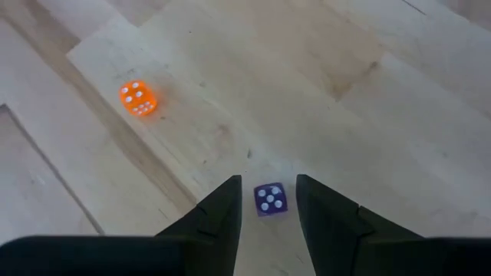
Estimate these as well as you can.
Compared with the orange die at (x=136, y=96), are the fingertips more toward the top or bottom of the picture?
bottom

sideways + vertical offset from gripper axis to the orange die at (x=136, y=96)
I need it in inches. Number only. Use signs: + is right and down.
(-2.7, -1.3)

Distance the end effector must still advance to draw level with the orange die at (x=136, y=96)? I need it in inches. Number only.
1.3

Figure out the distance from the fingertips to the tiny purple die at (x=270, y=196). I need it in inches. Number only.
0.4

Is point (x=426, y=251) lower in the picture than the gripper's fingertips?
yes

